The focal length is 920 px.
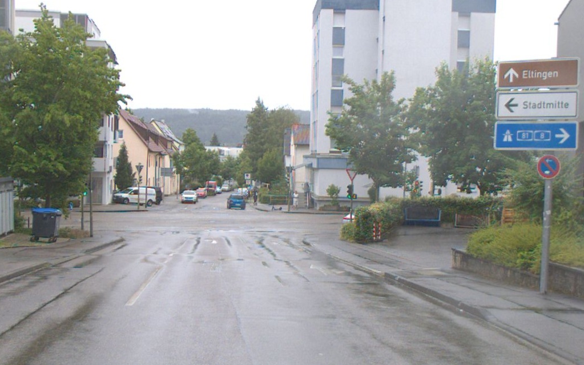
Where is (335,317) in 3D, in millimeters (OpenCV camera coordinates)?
(645, 1908, 13665)

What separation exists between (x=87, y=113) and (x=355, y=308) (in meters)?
28.8

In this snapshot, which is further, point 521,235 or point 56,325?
point 521,235

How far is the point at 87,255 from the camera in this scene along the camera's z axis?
97.8 ft

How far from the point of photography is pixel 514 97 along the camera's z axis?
17377 mm

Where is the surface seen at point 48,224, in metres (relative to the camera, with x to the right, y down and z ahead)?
(-9.83, 1.60, 36.77)

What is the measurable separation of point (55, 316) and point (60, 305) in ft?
4.32

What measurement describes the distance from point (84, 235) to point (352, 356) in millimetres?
36196

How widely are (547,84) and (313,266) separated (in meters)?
10.5

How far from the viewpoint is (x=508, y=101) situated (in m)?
17.4

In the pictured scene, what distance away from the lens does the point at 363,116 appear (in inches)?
2103

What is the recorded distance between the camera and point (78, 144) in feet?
138

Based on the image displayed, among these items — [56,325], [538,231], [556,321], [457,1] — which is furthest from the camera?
[538,231]

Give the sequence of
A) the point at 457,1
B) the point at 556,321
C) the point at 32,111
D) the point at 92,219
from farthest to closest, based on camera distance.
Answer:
the point at 92,219 > the point at 32,111 > the point at 457,1 > the point at 556,321

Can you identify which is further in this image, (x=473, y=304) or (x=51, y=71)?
(x=51, y=71)

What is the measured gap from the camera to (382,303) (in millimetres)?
17408

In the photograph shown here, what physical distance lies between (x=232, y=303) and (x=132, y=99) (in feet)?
99.2

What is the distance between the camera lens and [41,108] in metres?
41.7

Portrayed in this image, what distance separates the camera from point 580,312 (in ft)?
45.5

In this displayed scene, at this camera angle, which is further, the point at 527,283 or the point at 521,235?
the point at 521,235

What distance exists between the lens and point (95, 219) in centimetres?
4693

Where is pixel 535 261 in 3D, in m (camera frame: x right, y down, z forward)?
(5.07, 1.57, 19.41)

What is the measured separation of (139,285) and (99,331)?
6.62 meters
